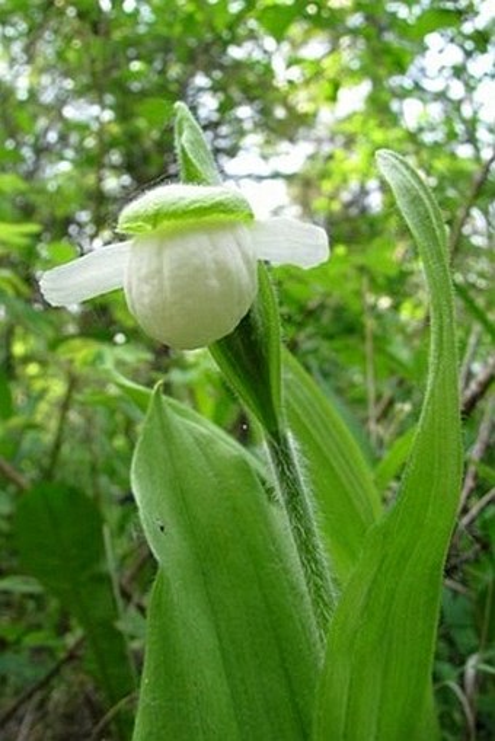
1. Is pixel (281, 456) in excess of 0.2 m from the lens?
Yes
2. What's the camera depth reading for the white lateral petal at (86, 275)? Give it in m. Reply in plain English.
I'd say 0.364 m.
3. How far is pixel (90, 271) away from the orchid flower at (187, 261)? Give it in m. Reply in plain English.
Close to 0.036 m.
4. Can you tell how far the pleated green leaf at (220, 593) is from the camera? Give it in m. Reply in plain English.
Looks like 0.386 m.
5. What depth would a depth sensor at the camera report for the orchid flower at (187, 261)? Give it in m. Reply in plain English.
The camera is 0.337 m from the orchid flower at (187, 261).
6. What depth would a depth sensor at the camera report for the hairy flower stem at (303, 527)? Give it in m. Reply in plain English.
Roughly 0.375 m.
